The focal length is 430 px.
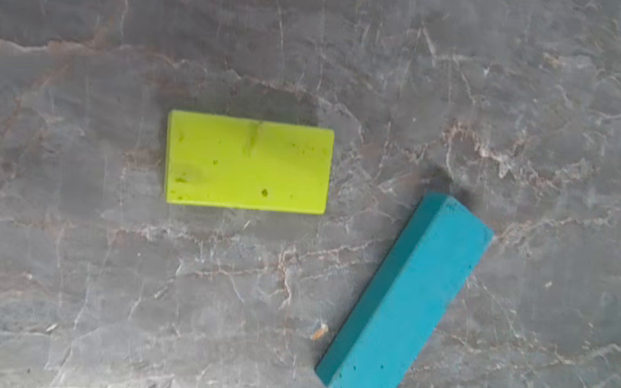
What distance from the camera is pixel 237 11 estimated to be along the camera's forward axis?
16.0 cm

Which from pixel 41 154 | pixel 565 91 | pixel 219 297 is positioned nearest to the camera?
pixel 41 154

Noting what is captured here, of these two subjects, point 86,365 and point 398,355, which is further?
point 398,355

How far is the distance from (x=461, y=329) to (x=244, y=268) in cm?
11.2

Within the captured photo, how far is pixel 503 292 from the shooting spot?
22.4cm

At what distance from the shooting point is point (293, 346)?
0.183 m

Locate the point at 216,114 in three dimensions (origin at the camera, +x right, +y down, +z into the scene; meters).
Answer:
(-0.036, -0.028, 0.161)

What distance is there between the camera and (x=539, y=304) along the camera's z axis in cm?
23.3

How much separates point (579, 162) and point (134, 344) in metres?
0.216

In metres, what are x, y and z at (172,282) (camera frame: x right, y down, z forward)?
(-0.055, 0.032, 0.159)

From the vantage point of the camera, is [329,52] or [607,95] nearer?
[329,52]

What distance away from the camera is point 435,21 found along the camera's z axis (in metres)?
0.193

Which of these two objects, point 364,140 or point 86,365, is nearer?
point 86,365

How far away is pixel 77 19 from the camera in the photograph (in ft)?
0.453

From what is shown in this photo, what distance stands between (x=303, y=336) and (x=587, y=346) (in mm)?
159

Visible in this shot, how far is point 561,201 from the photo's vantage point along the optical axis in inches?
9.06

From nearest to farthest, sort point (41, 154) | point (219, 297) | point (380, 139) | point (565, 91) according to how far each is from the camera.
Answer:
1. point (41, 154)
2. point (219, 297)
3. point (380, 139)
4. point (565, 91)

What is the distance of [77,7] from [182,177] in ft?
0.211

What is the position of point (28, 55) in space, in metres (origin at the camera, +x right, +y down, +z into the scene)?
(-0.095, -0.044, 0.133)

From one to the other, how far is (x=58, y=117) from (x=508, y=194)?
193mm

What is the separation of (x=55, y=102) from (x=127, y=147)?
28 mm

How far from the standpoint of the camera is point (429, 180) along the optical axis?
200 mm

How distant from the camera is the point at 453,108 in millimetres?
201
